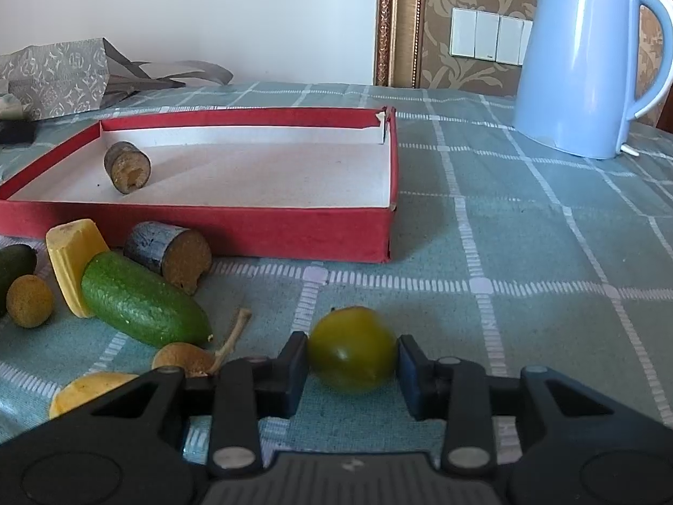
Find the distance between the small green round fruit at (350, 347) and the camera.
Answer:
about 12.6cm
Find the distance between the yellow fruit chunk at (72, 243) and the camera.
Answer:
about 15.8cm
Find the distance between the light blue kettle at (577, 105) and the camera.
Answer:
about 38.7cm
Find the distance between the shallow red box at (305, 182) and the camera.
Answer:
about 30.1cm
